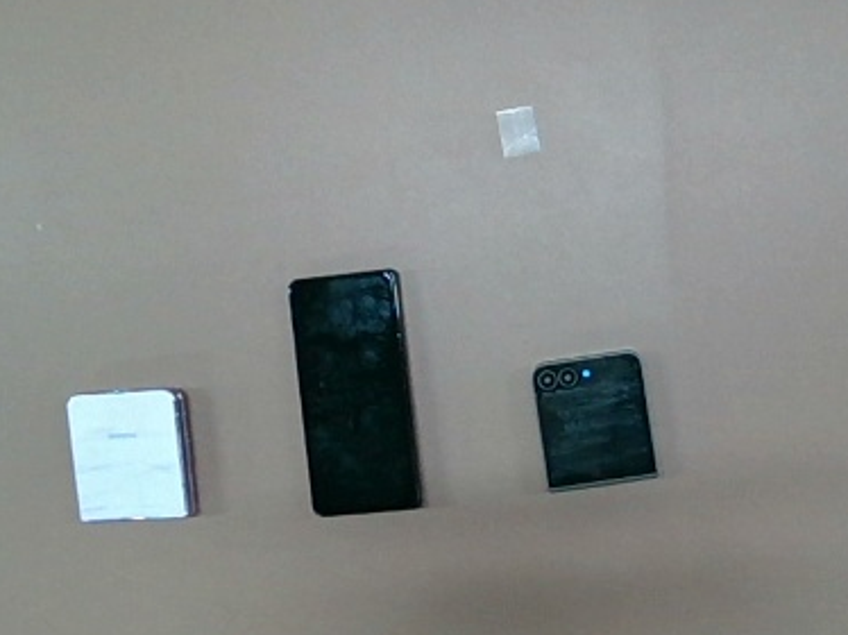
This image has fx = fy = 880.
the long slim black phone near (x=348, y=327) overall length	153 mm
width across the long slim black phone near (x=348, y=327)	74 mm
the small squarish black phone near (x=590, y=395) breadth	70 mm
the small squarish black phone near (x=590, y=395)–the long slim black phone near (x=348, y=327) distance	163 mm
